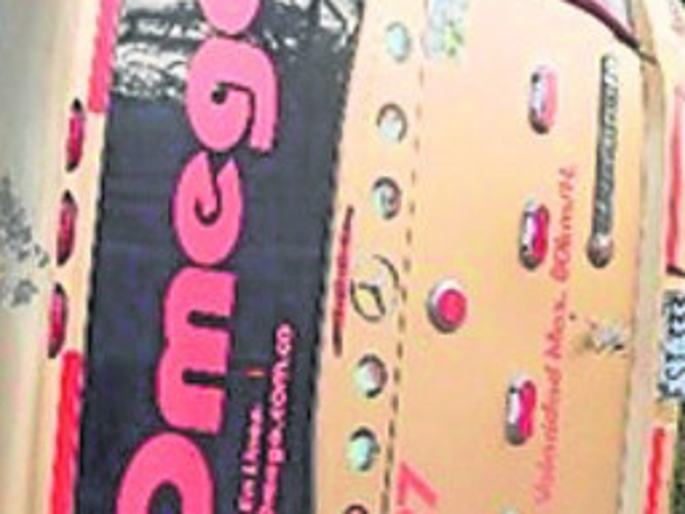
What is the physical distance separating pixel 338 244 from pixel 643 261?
3.07ft

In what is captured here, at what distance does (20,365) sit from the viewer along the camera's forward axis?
12.9 ft

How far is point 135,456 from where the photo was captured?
402cm

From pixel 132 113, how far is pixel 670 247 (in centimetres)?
155

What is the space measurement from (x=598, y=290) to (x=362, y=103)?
0.78m

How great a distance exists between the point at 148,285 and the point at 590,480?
1243 millimetres

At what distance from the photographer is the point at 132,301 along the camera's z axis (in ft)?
13.3

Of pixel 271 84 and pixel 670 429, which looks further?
pixel 670 429

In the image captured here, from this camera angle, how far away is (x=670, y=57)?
5.16m

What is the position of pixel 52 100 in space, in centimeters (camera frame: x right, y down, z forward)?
(-56, -30, 402)

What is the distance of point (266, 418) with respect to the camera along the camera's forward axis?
420 cm

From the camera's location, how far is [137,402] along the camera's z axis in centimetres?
403

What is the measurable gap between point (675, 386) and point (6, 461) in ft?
5.96

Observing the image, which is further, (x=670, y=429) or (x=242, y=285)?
(x=670, y=429)

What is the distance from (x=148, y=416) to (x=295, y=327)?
1.27 ft

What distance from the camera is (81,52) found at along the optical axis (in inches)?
159

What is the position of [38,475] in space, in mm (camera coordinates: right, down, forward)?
(-570, 410, 3873)

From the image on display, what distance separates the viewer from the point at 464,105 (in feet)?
15.0

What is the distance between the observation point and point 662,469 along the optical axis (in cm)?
497

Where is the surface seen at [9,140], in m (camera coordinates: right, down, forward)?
(-0.65, -0.23, 4.04)

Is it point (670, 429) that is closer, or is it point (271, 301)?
point (271, 301)
